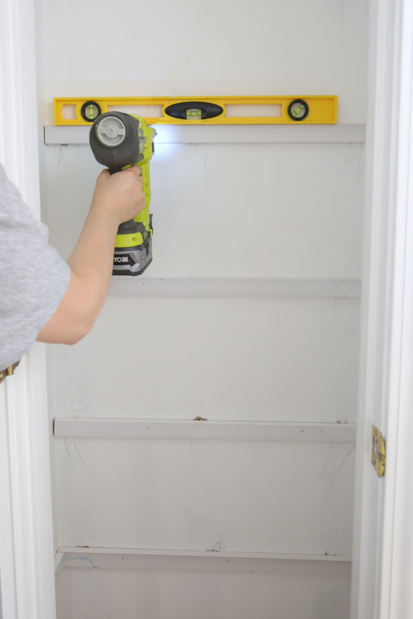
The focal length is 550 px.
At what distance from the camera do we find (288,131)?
167 cm

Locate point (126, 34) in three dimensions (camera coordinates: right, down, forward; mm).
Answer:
(-239, -828, 1660)

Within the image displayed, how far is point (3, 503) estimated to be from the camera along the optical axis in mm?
941

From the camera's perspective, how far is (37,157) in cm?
101

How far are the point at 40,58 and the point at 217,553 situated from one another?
1.68 m

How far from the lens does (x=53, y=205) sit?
5.75 ft

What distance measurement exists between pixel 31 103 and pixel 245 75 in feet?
2.89

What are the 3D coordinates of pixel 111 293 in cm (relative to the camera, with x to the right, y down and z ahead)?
(-31, -5, 177)

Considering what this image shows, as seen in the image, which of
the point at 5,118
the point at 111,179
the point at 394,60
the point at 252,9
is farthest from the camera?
the point at 252,9

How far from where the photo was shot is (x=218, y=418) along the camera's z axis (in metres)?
1.83

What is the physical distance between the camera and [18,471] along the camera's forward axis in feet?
3.17

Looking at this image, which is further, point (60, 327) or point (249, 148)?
point (249, 148)

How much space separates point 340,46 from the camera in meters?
1.64

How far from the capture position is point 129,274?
1.31m

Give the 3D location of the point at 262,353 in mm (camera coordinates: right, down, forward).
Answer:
(183, 144, 1794)

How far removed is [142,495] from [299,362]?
70cm

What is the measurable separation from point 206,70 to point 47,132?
0.52 meters

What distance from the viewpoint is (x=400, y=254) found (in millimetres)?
773

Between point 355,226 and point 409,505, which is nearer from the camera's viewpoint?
point 409,505

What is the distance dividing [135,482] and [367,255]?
1.28 metres

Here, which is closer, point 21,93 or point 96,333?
point 21,93

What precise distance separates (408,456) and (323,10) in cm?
137

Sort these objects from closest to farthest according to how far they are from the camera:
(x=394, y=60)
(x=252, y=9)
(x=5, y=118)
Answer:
(x=394, y=60) → (x=5, y=118) → (x=252, y=9)
